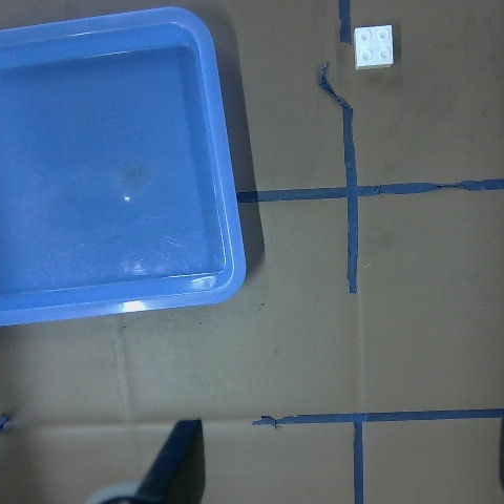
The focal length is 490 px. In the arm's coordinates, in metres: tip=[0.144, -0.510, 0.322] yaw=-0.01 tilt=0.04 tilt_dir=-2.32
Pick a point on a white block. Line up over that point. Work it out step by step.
White block: pixel (372, 41)
Spot straight below the gripper: (335, 262)
Error right in the image ~ 0.034 m
Error up in the image ~ 0.200 m
Image right, in the arm's axes = (cos(yaw), sin(yaw)) = (cos(-0.01), sin(-0.01)) = (1.000, -0.010)
Image up, in the arm's axes = (-sin(yaw), cos(yaw)) = (0.010, 1.000)
Move = error right * image right + error up * image up = 0.034 * (1.000, -0.010) + 0.200 * (0.010, 1.000) = (0.036, 0.200) m
New position = tip + move = (0.144, -0.510) + (0.036, 0.200) = (0.180, -0.310) m
Distance to move = sqrt(0.036**2 + 0.200**2) = 0.203 m
Lined up before the move (within 0.02 m)? 0.203 >= 0.02, so no
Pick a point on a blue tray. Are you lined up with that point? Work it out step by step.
Blue tray: pixel (106, 210)
Spot straight below the gripper: (335, 262)
Error right in the image ~ -0.225 m
Error up in the image ~ 0.057 m
Image right, in the arm's axes = (cos(yaw), sin(yaw)) = (cos(-0.01), sin(-0.01)) = (1.000, -0.010)
Image up, in the arm's axes = (-sin(yaw), cos(yaw)) = (0.010, 1.000)
Move = error right * image right + error up * image up = -0.225 * (1.000, -0.010) + 0.057 * (0.010, 1.000) = (-0.224, 0.059) m
New position = tip + move = (0.144, -0.510) + (-0.224, 0.059) = (-0.080, -0.451) m
Distance to move = sqrt((-0.224)**2 + 0.059**2) = 0.232 m
Lined up (within 0.02 m)? 0.232 >= 0.02, so no
